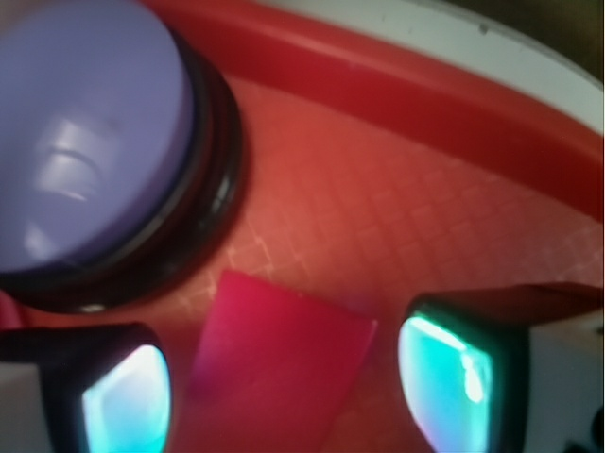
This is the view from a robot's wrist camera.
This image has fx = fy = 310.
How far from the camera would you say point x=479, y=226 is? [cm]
Depth: 8.7 centimetres.

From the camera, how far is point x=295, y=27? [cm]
Depth: 8.4 centimetres.

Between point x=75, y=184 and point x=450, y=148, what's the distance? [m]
That's roughly 0.096 metres.

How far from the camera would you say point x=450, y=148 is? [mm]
It's 90 millimetres away.

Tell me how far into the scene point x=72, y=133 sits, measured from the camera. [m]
The depth is 0.060 metres.

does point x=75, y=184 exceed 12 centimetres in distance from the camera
no

